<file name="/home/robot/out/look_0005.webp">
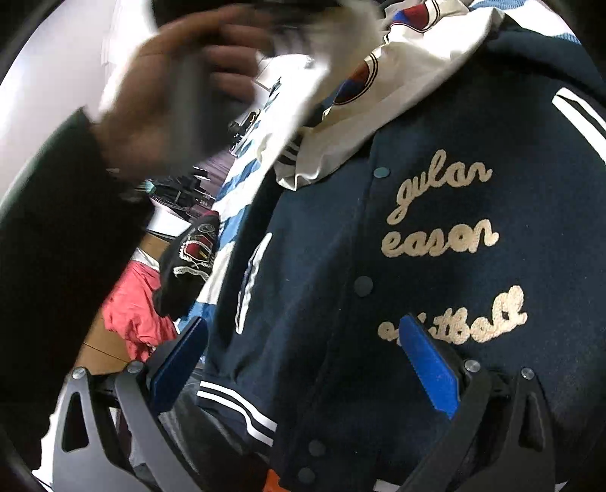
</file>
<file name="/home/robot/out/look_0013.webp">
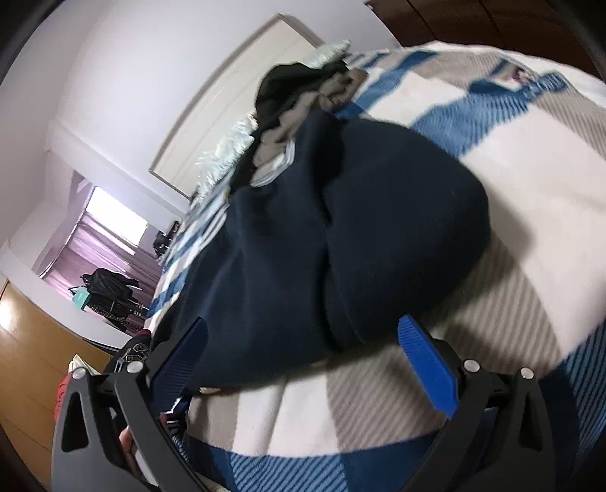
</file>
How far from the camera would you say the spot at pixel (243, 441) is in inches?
7.0 inches
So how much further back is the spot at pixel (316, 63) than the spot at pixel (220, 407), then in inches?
31.4 inches
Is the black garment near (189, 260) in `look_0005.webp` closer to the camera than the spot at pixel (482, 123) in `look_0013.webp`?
No
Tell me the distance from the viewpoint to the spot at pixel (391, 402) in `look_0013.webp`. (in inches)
4.6 inches
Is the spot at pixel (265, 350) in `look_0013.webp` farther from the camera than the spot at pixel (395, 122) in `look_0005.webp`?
No
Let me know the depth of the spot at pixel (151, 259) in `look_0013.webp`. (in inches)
154.2 inches
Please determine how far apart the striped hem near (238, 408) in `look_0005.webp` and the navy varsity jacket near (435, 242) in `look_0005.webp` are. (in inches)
9.9 inches
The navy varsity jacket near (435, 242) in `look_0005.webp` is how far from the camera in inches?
5.0 inches
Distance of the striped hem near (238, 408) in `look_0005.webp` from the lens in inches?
8.2 inches
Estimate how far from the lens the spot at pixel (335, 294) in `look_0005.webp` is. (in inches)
7.2 inches
